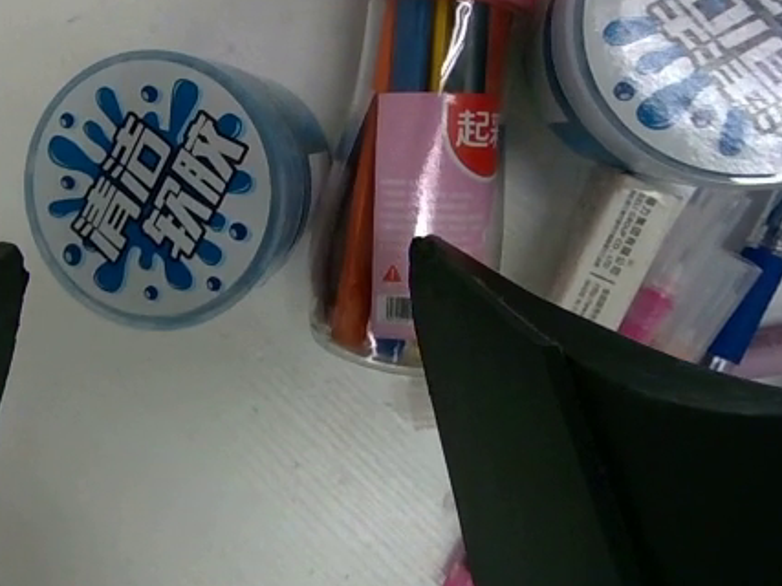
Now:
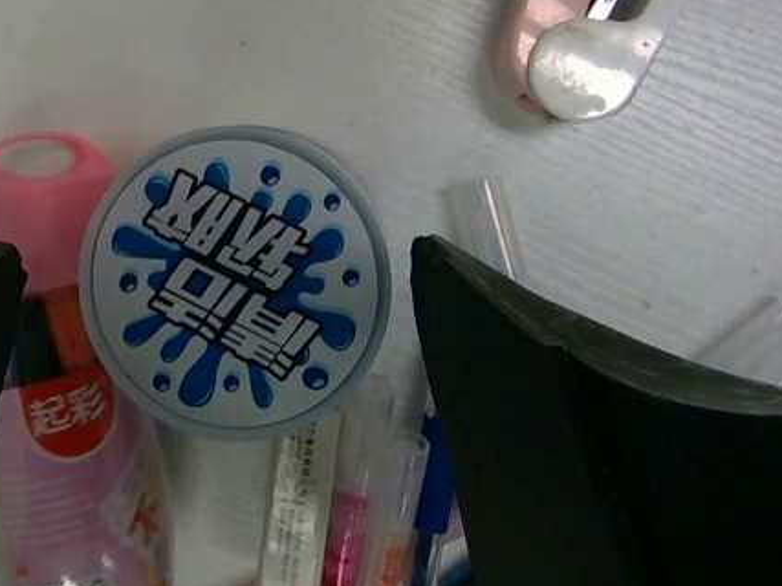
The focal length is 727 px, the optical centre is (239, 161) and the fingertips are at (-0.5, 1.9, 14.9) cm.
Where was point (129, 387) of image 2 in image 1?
[584, 90]
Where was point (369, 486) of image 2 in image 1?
[679, 286]
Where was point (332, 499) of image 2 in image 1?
[641, 285]
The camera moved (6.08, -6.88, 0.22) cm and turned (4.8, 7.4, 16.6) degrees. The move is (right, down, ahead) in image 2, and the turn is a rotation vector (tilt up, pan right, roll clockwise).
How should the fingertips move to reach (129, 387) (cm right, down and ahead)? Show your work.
Same point in image 1: (584, 90)
Lens distortion: small
With the camera's turn undone = (584, 90) rotated by (-4.8, -7.4, -16.6) degrees = (450, 75)
Disparity in x = 450 - 129 = 321 px
Pixels from centre = 450 - 239 = 211 px
Depth = (focal length · move right - pixels from centre · move ahead) / disparity = (727 · 6.08 - 211 · 0.22) / 321 = (4420.16 - 46.42) / 321 = 4373.74 / 321 = 13.6 cm
Right of the camera = (x - centre x) · depth / focal length = (129 - 239) · 13.6 / 727 = -2.1 cm
Down from the camera = (y - centre y) · depth / focal length = (387 - 161) · 13.6 / 727 = 4.2 cm
From the fingertips = (right, down, depth) - fingertips = (-2.1, 4.2, 13.6) - (-0.5, 1.9, 14.9) = (-1.6, 2.3, -1.3) cm
Would closing now pinch that exact spot? maybe
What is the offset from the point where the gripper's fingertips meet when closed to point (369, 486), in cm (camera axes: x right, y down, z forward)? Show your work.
Same point in image 1: (679, 286)
Lens distortion: small
With the camera's turn undone = (679, 286) rotated by (-4.8, -7.4, -16.6) degrees = (588, 227)
Disparity in y = 227 - 486 = -259 px
Pixels from centre = 227 - 161 = 66 px
Depth = (focal length · move down - pixels from centre · move ahead) / disparity = (727 · (-6.88) - 66 · 0.22) / (-259) = (-5001.76 - 14.52) / (-259) = -5016.28 / (-259) = 19.4 cm
Right of the camera = (x - centre x) · depth / focal length = (369 - 239) · 19.4 / 727 = 3.5 cm
Down from the camera = (y - centre y) · depth / focal length = (486 - 161) · 19.4 / 727 = 8.7 cm
From the fingertips = (right, down, depth) - fingertips = (3.5, 8.7, 19.4) - (-0.5, 1.9, 14.9) = (4.0, 6.8, 4.5) cm
Would closing now pinch that exact spot? no
